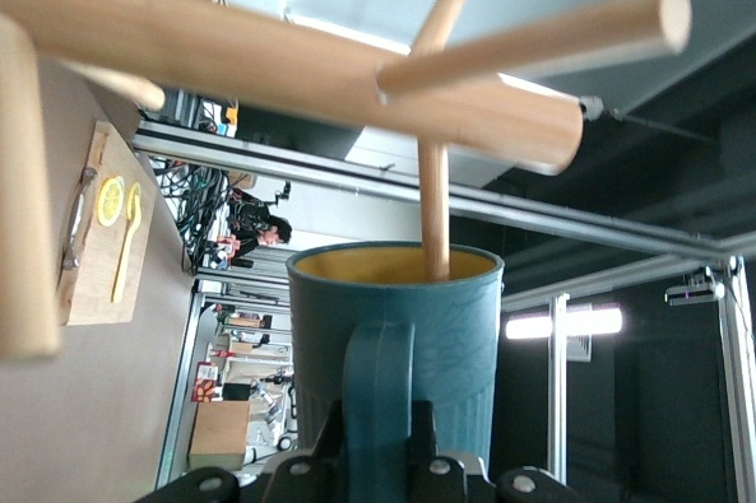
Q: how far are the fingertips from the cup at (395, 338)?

4.2cm

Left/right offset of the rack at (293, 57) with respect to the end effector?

2.0cm left

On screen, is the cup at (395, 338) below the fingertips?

no

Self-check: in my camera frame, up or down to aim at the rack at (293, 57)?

up

